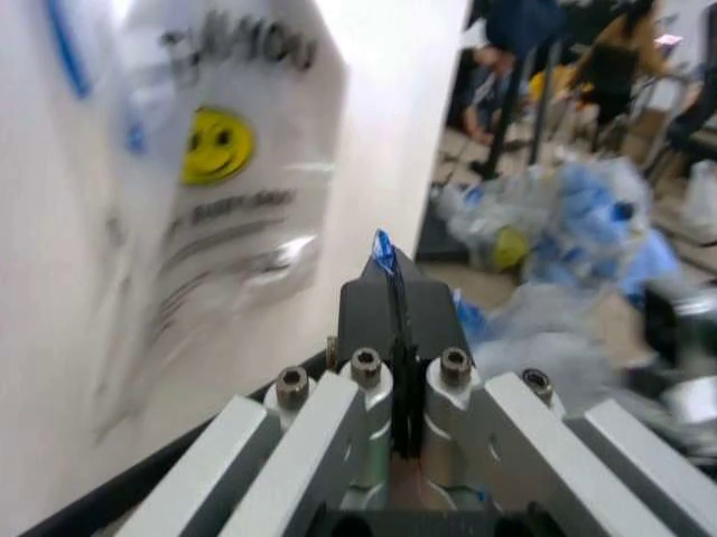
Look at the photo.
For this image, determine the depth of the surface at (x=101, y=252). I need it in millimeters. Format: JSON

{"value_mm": 346}

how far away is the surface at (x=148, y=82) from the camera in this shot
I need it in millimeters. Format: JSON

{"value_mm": 239}

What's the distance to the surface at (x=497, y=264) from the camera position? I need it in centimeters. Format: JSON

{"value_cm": 115.2}

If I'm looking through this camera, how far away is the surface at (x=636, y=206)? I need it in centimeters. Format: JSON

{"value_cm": 95.4}

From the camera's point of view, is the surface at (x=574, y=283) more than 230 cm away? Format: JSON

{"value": false}

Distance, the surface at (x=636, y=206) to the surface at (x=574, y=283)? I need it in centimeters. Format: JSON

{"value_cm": 21.1}

